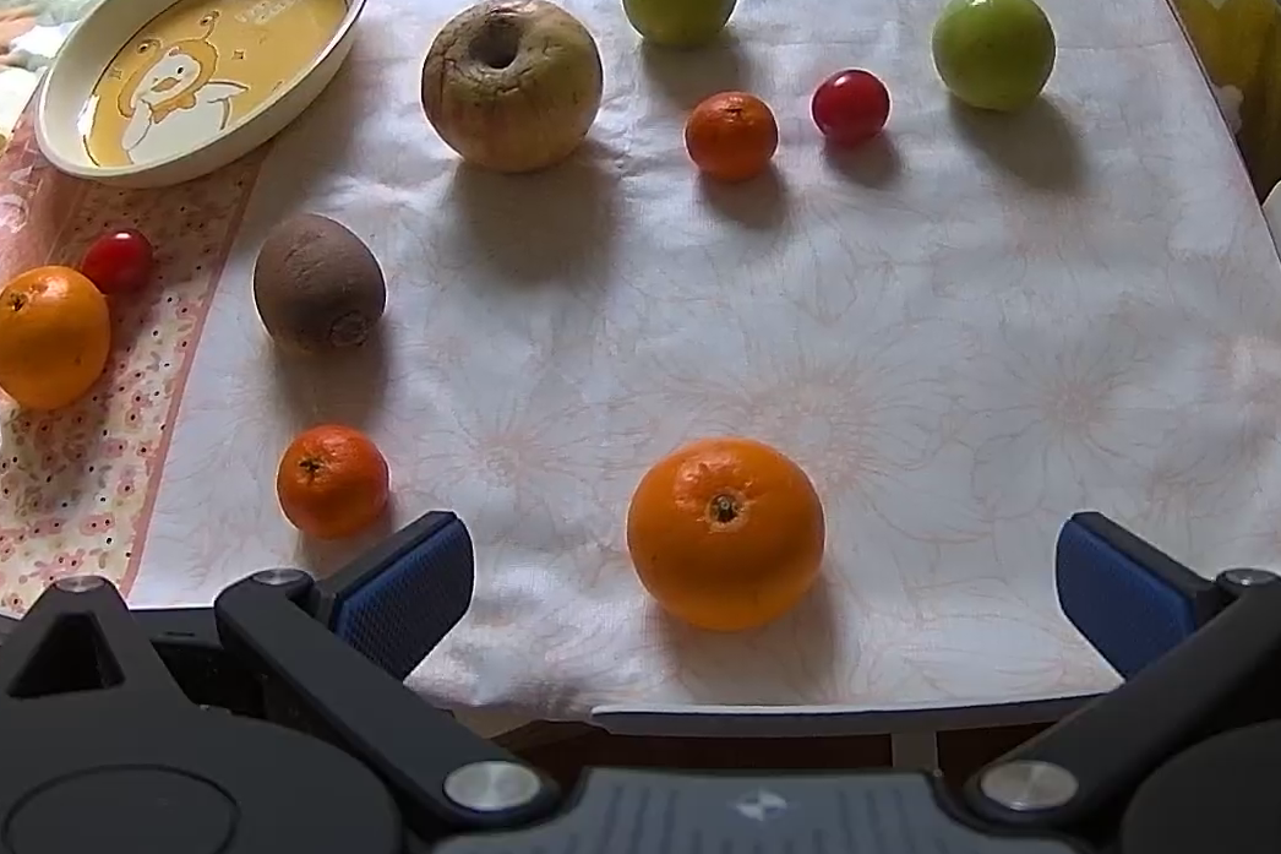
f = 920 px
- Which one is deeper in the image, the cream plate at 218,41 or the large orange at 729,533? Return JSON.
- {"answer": "cream plate"}
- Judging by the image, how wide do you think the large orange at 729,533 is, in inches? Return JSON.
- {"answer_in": 2.2}
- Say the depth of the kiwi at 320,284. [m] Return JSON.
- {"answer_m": 0.301}
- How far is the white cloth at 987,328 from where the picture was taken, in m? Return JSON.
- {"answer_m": 0.333}
